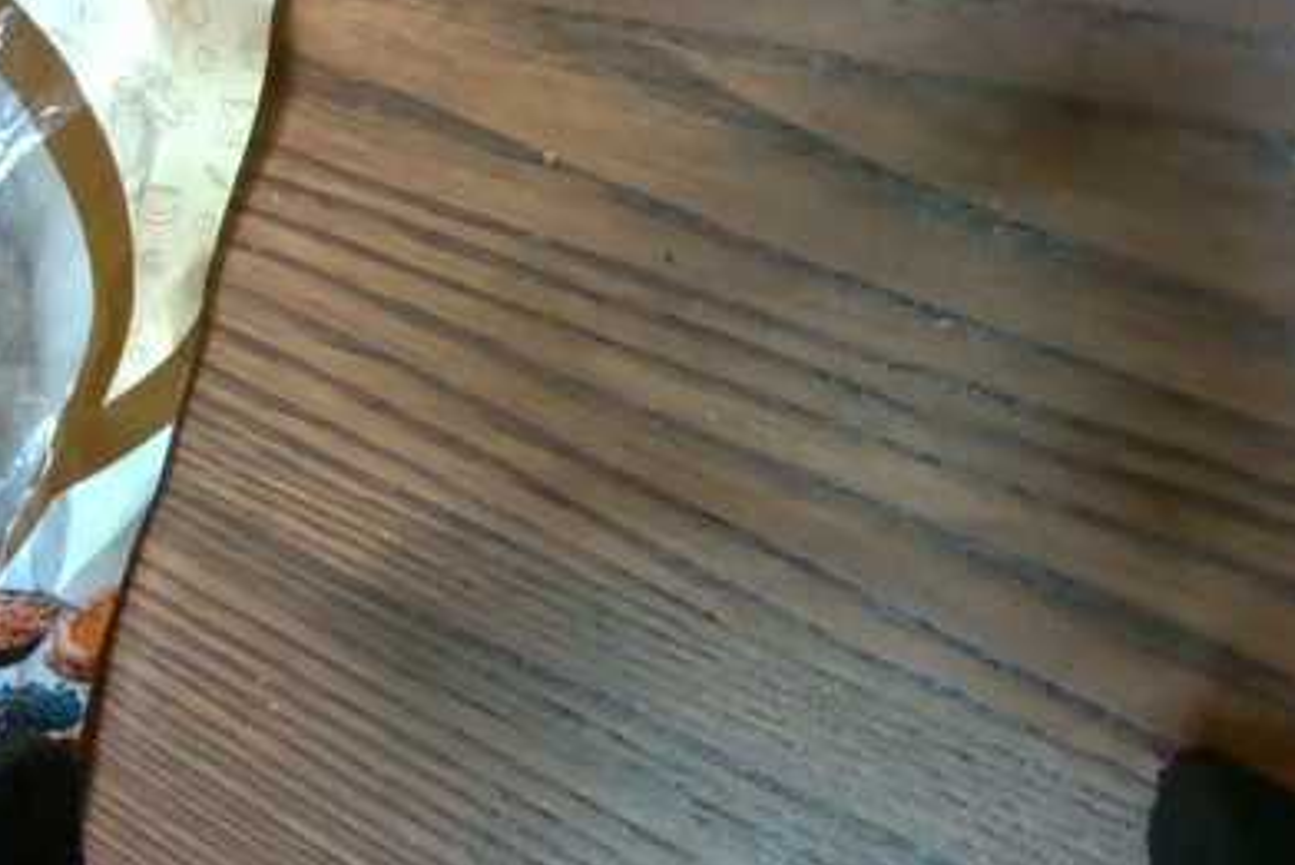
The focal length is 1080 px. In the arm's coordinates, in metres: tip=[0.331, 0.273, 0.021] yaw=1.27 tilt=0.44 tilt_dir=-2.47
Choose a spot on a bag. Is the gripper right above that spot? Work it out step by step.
Bag: at (28, 180)
Where the gripper would land: (732, 669)
Offset right in the picture ~ -0.086 m
Offset up in the picture ~ 0.055 m
Picture right, in the arm's axes = (cos(yaw), sin(yaw)) = (cos(1.27), sin(1.27)) = (0.296, 0.955)
Picture up, in the arm's axes = (-sin(yaw), cos(yaw)) = (-0.955, 0.296)
Move = offset right * picture right + offset up * picture up = -0.086 * (0.296, 0.955) + 0.055 * (-0.955, 0.296) = (-0.078, -0.066) m
Target = tip + move = (0.331, 0.273) + (-0.078, -0.066) = (0.253, 0.207) m
Length of the move = sqrt((-0.078)**2 + (-0.066)**2) = 0.102 m
Lined up (within 0.02 m)? 0.102 >= 0.02, so no
